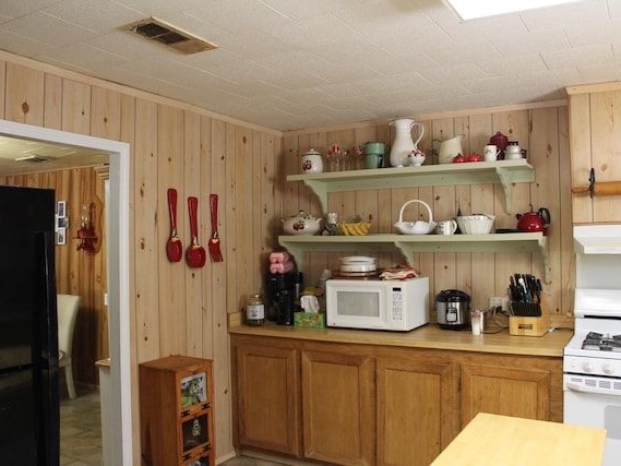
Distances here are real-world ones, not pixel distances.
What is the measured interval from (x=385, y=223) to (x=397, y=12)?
206 cm

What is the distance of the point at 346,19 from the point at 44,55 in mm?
1331

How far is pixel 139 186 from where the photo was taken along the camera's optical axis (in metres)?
3.20

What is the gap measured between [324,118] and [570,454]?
2.73m

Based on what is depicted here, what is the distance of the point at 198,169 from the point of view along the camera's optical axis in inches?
143

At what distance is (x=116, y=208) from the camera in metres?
3.09

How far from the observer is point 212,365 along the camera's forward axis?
11.1ft

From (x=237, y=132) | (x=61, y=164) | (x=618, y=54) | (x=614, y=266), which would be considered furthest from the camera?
(x=61, y=164)

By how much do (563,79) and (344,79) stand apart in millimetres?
1115

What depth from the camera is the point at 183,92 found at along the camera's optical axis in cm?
325

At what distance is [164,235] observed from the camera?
3.36m

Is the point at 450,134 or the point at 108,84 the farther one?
the point at 450,134

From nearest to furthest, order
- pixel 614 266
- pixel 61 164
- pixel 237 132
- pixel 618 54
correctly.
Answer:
pixel 618 54 < pixel 614 266 < pixel 237 132 < pixel 61 164

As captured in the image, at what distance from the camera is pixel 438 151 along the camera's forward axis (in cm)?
382

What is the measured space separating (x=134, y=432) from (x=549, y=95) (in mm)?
2922

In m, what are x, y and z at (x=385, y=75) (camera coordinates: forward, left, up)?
(2.99, -0.37, 0.78)

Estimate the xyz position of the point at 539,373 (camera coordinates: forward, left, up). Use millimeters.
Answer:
(2972, -1132, -695)

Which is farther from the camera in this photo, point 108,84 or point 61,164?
point 61,164

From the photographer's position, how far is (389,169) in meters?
3.72

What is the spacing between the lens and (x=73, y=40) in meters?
2.43

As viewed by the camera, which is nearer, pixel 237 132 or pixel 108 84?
pixel 108 84

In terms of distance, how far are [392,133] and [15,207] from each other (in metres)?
2.67

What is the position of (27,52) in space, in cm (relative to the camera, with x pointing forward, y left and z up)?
(256, 120, 77)
